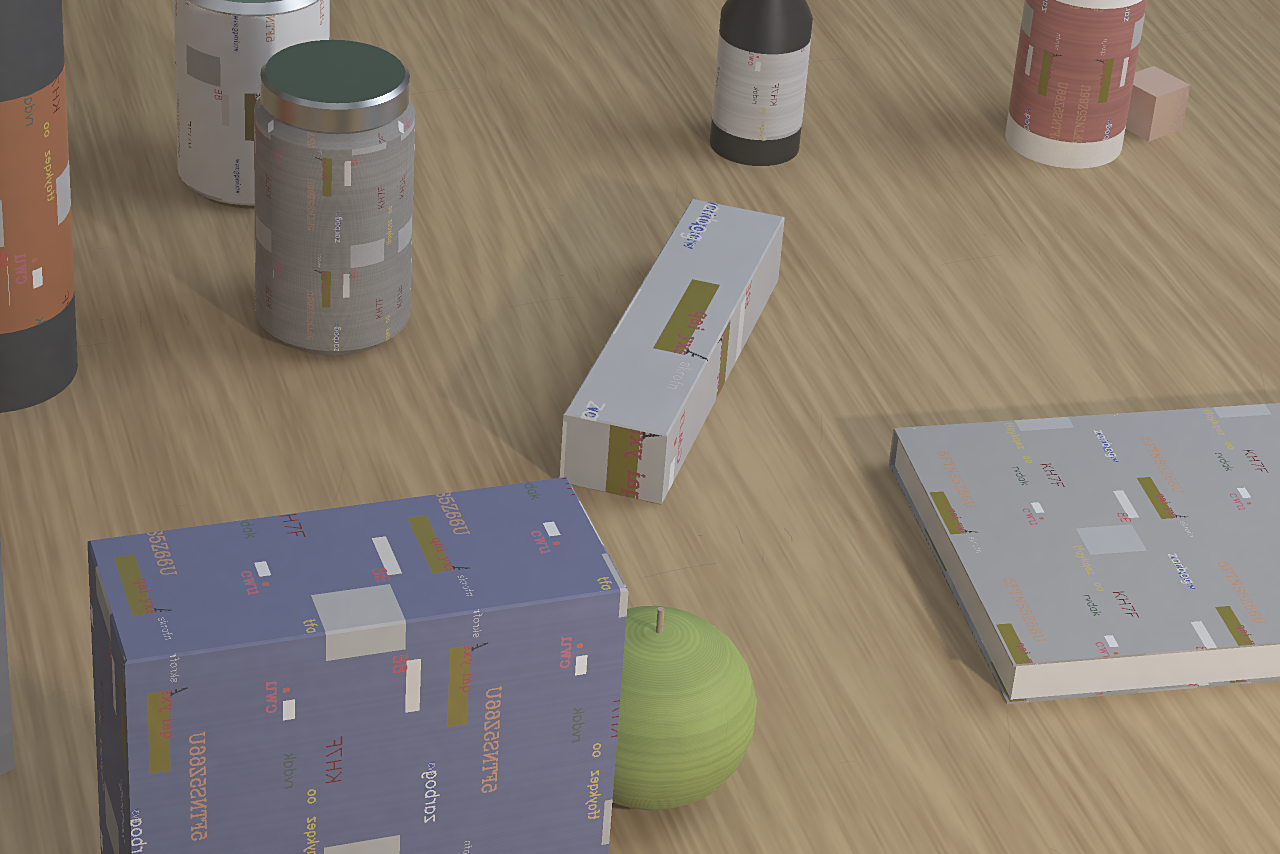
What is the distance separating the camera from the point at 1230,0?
175.9 centimetres

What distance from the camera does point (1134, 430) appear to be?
4.361 feet

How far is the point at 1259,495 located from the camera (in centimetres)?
129.3

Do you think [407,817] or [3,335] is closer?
[407,817]

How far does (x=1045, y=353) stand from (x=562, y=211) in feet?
0.829

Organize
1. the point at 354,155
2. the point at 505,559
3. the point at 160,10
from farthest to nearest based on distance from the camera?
the point at 160,10, the point at 354,155, the point at 505,559

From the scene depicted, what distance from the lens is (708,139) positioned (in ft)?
5.162

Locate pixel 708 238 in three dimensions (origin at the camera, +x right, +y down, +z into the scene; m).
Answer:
(0.032, -0.088, 1.414)

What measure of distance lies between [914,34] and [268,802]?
35.32 inches

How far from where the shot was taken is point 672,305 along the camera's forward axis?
136.1 centimetres

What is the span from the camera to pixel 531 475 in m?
1.305

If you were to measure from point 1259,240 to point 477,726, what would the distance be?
0.730m

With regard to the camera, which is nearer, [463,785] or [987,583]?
[463,785]

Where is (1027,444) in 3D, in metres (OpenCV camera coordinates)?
(0.168, 0.008, 1.314)

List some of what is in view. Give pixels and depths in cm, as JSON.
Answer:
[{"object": "jar", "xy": [333, 196], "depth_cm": 132.4}]

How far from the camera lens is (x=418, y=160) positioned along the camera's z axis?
60.41 inches

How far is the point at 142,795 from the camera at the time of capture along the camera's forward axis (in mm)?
885

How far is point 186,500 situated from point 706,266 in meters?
0.271
